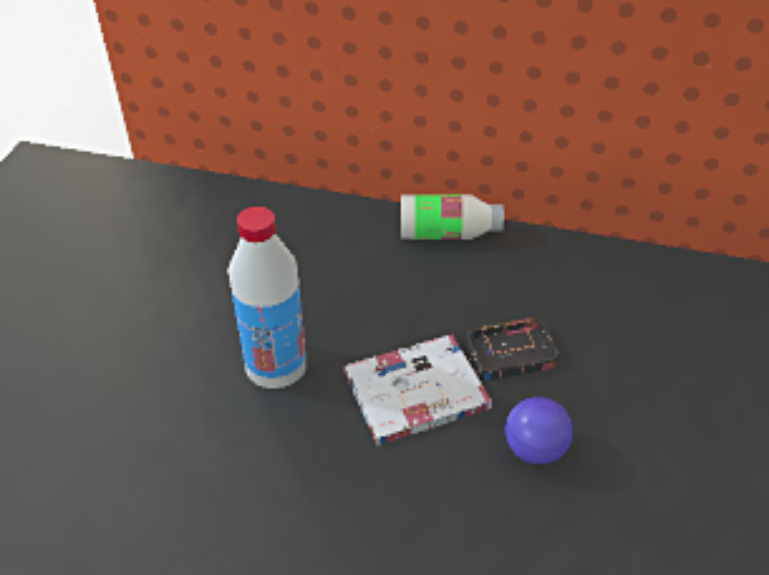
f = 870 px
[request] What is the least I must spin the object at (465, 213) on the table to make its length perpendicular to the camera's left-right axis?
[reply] 89°
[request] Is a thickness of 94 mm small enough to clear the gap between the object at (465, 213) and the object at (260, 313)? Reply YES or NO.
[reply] YES
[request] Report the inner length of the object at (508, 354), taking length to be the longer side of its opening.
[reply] 74 mm
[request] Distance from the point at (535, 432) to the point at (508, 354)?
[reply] 135 mm
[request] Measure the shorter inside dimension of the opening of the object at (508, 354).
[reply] 50 mm
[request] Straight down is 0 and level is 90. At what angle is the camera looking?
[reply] 46°
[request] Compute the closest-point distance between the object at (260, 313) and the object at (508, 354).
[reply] 155 mm
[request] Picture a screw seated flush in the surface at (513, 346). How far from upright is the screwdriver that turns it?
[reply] 1°
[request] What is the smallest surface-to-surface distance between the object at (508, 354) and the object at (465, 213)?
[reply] 127 mm
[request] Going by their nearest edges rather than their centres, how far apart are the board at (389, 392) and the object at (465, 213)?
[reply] 138 mm
